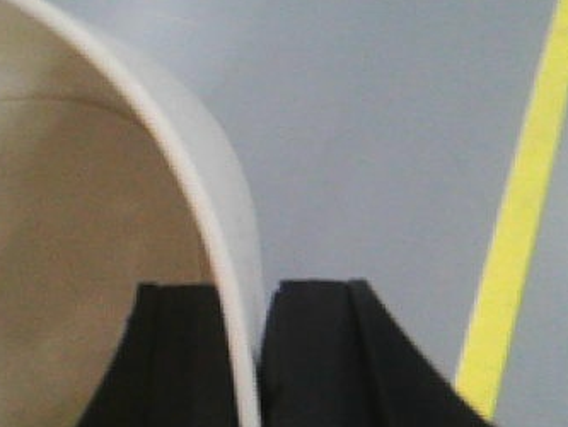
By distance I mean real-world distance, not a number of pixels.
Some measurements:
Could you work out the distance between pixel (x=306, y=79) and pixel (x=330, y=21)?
~0.4 feet
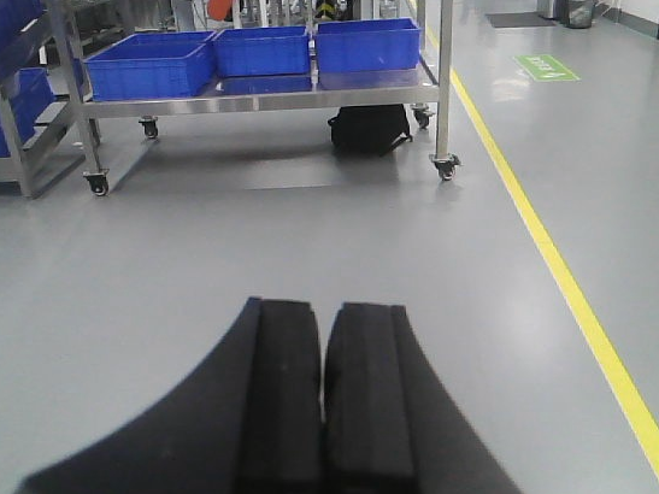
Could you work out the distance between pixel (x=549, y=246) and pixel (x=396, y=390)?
~6.5 feet
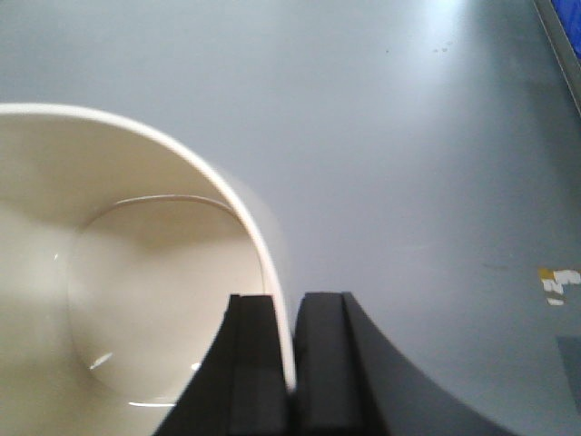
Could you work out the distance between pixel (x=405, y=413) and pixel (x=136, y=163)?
~0.4 feet
